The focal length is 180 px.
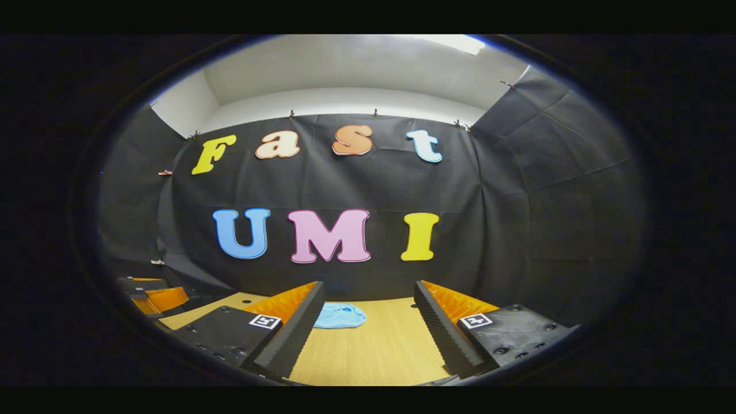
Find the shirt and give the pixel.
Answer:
(340,315)

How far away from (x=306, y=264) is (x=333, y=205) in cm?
33.3

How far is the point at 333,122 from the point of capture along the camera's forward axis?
718 mm

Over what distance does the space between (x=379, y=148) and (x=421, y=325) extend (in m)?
0.89

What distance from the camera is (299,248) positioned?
72.7 centimetres

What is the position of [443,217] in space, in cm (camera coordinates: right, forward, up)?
(37.4, 81.2, 1.8)

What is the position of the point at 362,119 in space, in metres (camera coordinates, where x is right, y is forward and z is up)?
(-0.030, 0.734, 0.578)

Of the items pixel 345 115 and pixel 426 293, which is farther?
pixel 345 115

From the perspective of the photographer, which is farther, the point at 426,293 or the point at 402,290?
the point at 402,290

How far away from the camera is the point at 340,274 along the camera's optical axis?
77.3cm

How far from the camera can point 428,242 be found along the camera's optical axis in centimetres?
81.1

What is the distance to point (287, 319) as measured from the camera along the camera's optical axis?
76 mm

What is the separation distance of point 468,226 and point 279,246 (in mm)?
947

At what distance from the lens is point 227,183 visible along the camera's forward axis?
623 mm

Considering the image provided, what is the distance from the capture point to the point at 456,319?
7.4cm

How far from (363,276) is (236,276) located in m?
0.70

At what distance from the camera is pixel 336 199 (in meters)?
0.73

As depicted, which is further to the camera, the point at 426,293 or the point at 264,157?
the point at 264,157
